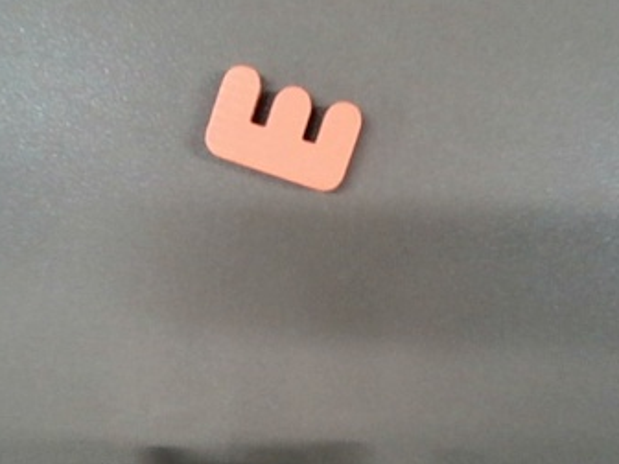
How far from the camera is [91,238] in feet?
0.541

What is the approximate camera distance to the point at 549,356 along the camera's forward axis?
0.172 m

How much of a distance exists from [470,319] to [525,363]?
1.8 centimetres

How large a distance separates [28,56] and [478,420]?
0.135m

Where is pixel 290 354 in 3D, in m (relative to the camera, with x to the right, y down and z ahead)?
(-0.005, 0.029, 0.169)

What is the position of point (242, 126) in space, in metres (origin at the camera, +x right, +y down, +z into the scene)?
(-0.015, -0.023, 0.157)

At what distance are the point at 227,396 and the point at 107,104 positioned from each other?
0.241 feet

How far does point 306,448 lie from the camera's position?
0.560 feet

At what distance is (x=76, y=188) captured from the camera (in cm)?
16.4

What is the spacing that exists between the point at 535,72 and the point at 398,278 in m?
0.058

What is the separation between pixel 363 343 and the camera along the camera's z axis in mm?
169

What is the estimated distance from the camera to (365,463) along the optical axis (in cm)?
17.2

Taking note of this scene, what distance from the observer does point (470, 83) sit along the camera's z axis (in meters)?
0.166

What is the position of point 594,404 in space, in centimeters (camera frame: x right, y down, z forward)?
(7.0, 4.2, 17.3)

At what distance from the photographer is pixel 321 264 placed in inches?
6.60

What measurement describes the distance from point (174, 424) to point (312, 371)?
3.5 centimetres

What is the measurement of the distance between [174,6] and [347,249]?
6.8cm

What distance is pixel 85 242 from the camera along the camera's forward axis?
165mm
